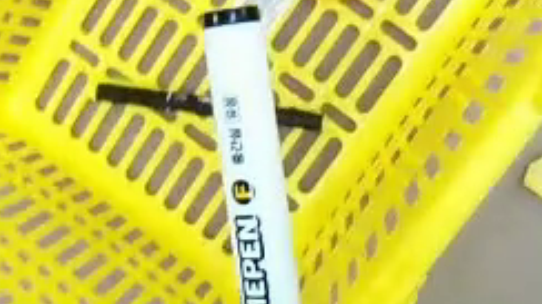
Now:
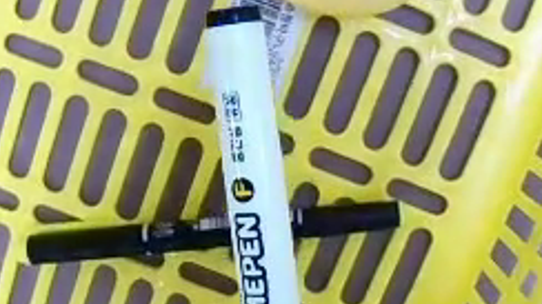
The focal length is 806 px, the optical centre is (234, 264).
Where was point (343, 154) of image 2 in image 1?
[299, 80]
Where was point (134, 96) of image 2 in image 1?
[186, 15]
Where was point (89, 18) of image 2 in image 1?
out of view
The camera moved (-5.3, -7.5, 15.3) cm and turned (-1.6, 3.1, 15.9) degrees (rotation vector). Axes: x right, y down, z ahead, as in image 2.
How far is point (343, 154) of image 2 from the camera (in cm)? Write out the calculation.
Match in image 1: (299, 80)
Lens distortion: small
Corrected for the turn = (299, 80) rotated by (1.6, -3.1, -15.9) degrees = (200, 52)
Disparity in x = 200 - 343 = -143 px
Pixels from centre = 200 - 234 = -34 px
Depth = (focal length * move right - pixels from centre * move ahead) / disparity = (806 * (-5.3) - (-34) * 15.3) / (-143) = (-4271.8 - (-520.2)) / (-143) = -3751.6 / (-143) = 26.2 cm
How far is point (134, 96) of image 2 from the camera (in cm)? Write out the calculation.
Match in image 1: (186, 15)
Lens distortion: too large to triangulate
Depth ~ 26.2 cm
